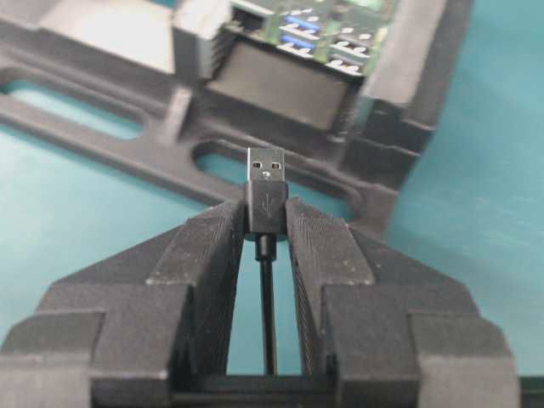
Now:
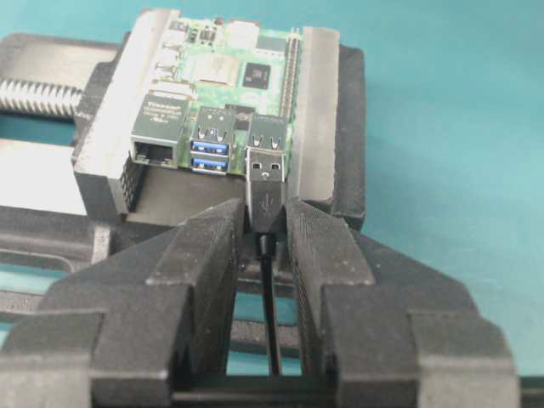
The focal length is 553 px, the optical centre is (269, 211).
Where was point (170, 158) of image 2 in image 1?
[262, 30]
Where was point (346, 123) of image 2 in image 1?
[442, 40]
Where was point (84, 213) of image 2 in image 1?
[170, 71]
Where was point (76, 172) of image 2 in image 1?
[172, 27]
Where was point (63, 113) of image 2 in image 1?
out of view
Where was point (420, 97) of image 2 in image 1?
[527, 42]
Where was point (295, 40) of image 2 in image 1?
out of view
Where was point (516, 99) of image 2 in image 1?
out of view
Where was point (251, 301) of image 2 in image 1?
[305, 193]
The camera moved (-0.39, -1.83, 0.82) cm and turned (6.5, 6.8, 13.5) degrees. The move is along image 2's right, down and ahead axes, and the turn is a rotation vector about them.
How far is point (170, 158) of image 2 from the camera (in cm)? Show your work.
In image 1: (262, 30)
Lens distortion: small
Corrected for the turn = (262, 30) rotated by (-6.5, -6.8, -13.5) degrees = (163, 109)
Disparity in y = 109 - 158 = -49 px
Pixels from centre = 109 - 211 = -102 px
Depth = (focal length · move down - pixels from centre · move ahead) / disparity = (553 · (-1.83) - (-102) · 0.82) / (-49) = (-1011.99 - (-83.64)) / (-49) = -928.35 / (-49) = 18.9 cm
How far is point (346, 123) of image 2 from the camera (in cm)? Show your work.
In image 1: (442, 40)
Lens distortion: small
Corrected for the turn = (442, 40) rotated by (-6.5, -6.8, -13.5) degrees = (334, 84)
Disparity in y = 84 - 123 = -39 px
Pixels from centre = 84 - 211 = -127 px
Depth = (focal length · move down - pixels from centre · move ahead) / disparity = (553 · (-1.83) - (-127) · 0.82) / (-39) = (-1011.99 - (-104.14)) / (-39) = -907.85 / (-39) = 23.3 cm
